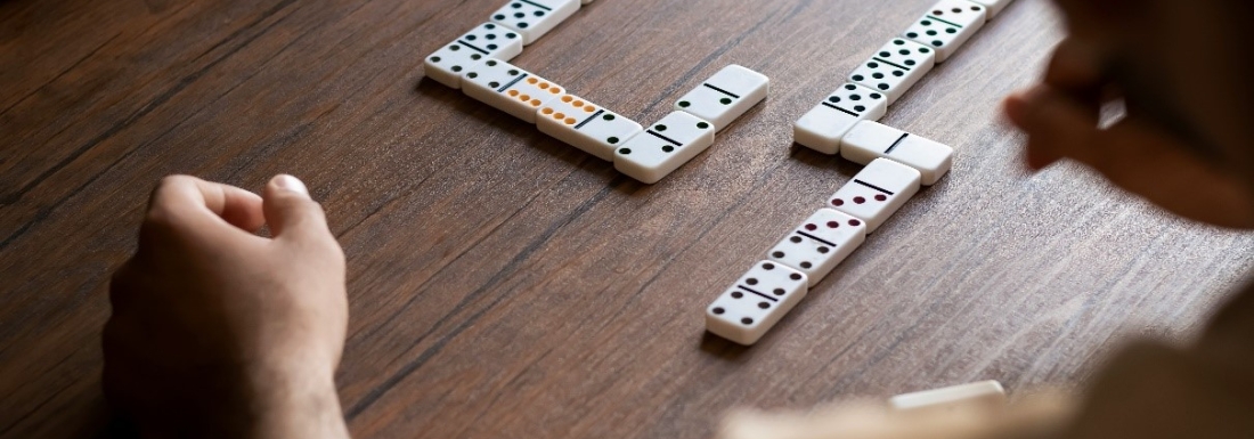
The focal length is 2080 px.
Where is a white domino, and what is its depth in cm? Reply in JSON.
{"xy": [953, 398], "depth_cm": 77.0}
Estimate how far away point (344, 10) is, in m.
1.04
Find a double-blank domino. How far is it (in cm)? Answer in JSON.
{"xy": [897, 149], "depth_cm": 91.0}
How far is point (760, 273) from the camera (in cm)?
83.5
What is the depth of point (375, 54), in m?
1.01
